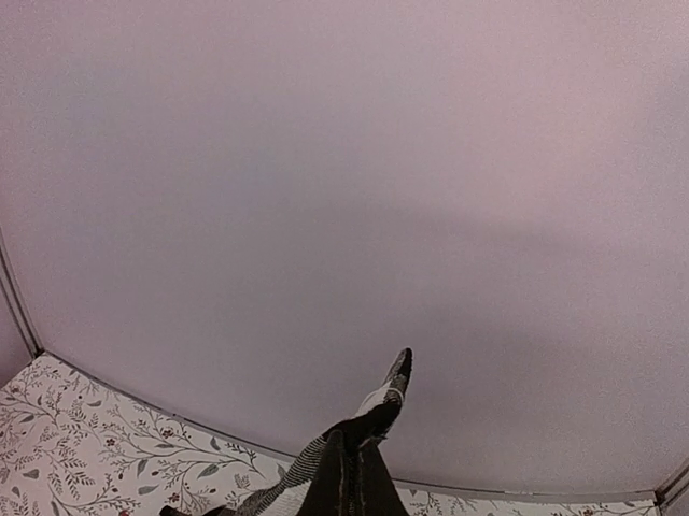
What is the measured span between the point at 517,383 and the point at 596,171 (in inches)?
8.42

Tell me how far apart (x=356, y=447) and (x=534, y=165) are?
24.1cm

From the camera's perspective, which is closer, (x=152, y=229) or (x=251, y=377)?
(x=152, y=229)

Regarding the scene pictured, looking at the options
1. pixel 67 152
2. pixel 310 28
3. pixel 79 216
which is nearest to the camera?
pixel 310 28

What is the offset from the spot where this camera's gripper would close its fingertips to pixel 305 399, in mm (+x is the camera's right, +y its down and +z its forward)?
(-49, 113, 307)

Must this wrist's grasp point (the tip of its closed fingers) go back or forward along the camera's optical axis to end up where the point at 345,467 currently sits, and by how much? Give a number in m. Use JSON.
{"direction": "back", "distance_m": 0.020}

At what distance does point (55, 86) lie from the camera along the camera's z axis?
0.315 m

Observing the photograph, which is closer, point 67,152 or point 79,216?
point 67,152

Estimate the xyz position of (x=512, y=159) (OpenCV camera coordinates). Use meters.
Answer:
(0.124, -0.072, 0.247)

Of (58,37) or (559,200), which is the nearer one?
(559,200)

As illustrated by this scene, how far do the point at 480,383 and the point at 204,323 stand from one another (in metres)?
0.305

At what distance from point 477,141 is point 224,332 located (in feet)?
1.049

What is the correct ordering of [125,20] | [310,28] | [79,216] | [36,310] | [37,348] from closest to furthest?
[310,28] → [125,20] → [79,216] → [36,310] → [37,348]

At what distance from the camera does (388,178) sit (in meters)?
0.277

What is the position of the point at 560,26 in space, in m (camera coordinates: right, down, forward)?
(0.153, -0.165, 0.196)

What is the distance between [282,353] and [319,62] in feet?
0.933

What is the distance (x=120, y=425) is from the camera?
446 millimetres

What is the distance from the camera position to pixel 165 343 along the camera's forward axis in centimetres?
42.8

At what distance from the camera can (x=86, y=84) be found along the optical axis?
1.000 ft

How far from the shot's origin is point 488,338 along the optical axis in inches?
12.27

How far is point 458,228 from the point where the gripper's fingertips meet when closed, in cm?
21.8

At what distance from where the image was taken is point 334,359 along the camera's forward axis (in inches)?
14.33

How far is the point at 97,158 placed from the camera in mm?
340

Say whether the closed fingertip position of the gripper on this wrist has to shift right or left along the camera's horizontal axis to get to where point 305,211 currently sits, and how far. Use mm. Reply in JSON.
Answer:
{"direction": "left", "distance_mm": 36}

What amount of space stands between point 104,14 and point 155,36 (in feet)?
0.285

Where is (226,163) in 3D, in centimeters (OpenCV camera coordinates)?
(-10.5, -8.1, 30.5)

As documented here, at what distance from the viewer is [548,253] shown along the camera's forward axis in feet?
0.876
